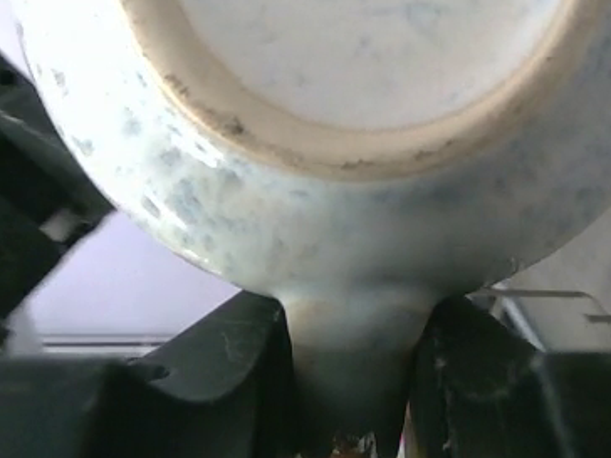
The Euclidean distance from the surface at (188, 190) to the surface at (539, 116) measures 1.6 in.
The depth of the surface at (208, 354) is 3.3 in.
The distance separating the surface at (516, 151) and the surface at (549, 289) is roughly 20.3 in.
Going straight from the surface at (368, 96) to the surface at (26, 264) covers 9.1 in.
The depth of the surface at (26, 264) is 10.6 in.
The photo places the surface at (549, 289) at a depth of 21.6 in.
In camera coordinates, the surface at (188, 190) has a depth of 3.1 in.
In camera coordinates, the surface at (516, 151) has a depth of 2.8 in.
